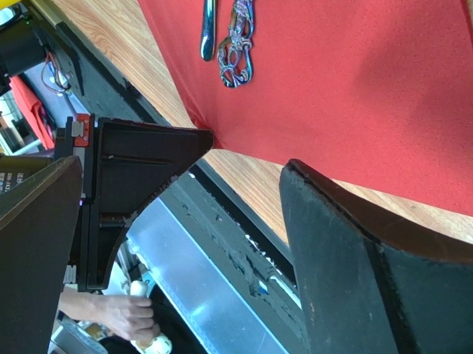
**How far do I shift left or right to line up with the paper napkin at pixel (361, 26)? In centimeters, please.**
From here, 6.5 cm right.

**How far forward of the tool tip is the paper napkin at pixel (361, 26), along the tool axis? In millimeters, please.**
39 mm in the pointing direction.

